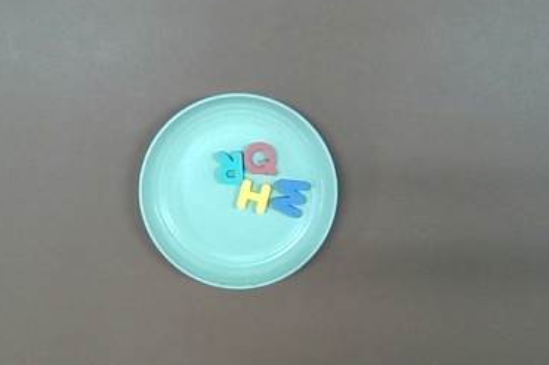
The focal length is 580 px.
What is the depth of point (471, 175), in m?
0.595
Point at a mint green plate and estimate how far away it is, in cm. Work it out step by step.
Pixel: (222, 244)
Opposite edges: (139, 191), (336, 191)
Size in pixels = 336 - 139 = 197 px
Actual size: about 19.8 cm
Depth = focal length * actual size / size in pixels = 580 * 19.8 / 197 = 58.3 cm
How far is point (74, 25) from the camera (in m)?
0.574
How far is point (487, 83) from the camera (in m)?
0.578
